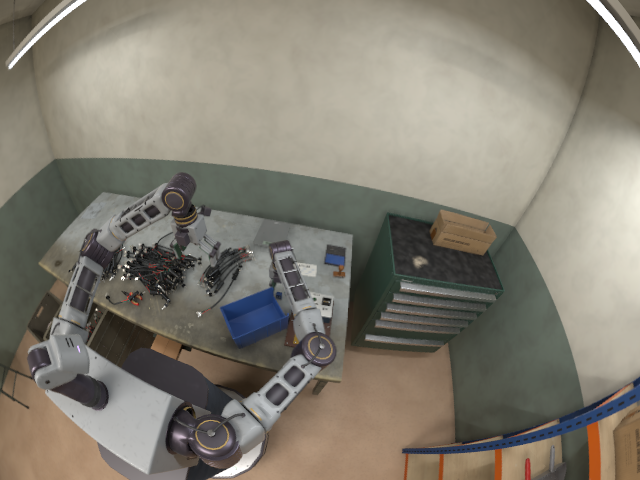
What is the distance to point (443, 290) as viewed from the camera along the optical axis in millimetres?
1032

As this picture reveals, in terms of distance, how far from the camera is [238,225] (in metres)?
1.389

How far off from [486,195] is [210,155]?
161.4 cm

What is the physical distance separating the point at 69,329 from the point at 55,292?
95.94 inches

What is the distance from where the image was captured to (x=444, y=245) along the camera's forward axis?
119.8 cm

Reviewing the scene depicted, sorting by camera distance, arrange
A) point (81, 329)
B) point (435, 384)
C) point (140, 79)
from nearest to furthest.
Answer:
1. point (81, 329)
2. point (140, 79)
3. point (435, 384)

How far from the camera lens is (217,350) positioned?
0.851m

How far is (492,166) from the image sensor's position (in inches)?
40.66

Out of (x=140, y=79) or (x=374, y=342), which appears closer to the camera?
(x=140, y=79)

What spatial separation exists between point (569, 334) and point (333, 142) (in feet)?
5.051

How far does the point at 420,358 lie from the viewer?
167.7 centimetres

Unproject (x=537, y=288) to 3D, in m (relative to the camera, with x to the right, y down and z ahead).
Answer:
(1.232, 0.275, 0.958)

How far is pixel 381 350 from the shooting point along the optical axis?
5.624 ft

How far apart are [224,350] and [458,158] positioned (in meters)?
1.412

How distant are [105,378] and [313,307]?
1.947 feet

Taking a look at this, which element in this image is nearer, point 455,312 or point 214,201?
point 455,312

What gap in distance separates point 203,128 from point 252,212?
0.606m

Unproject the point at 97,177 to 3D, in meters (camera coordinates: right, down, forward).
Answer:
(-1.932, -0.543, 1.418)

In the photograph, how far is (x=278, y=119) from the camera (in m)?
1.064

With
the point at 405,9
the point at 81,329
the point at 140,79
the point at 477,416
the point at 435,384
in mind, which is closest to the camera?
the point at 81,329

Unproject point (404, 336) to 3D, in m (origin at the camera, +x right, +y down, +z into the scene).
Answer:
(0.549, 0.627, 1.421)

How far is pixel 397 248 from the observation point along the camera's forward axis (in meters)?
1.153

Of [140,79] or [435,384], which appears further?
[435,384]
